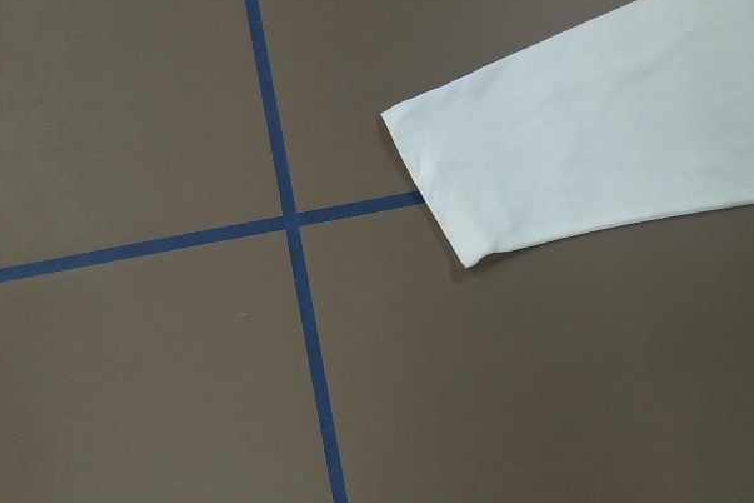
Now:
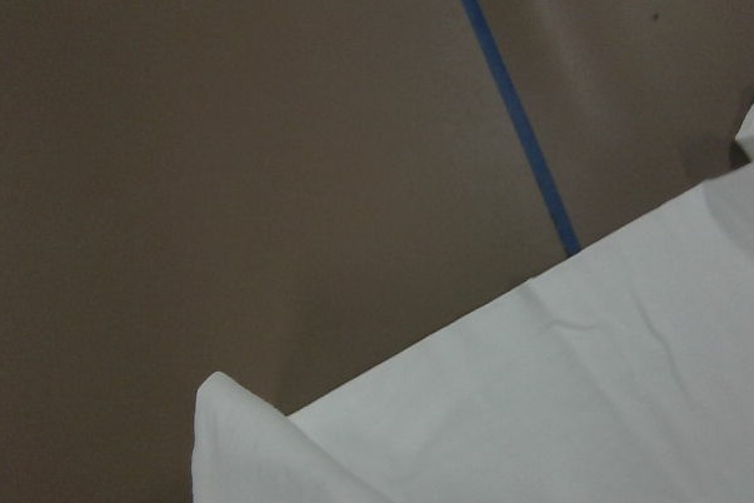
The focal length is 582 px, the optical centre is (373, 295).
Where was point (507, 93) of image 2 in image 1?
out of view
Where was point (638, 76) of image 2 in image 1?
out of view
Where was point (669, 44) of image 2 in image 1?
out of view
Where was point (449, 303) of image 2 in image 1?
out of view
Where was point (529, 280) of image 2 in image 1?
out of view
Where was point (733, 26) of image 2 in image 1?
out of view
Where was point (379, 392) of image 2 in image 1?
[633, 20]
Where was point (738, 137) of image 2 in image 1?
out of view
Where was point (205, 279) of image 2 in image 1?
out of view
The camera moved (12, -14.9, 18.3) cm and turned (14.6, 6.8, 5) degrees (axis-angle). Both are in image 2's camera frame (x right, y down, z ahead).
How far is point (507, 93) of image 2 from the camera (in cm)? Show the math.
Same point in image 1: out of view, so can't triangulate
Estimated depth ~ 36.5 cm
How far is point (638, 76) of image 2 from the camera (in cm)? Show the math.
Same point in image 1: out of view, so can't triangulate
Estimated depth ~ 37.8 cm
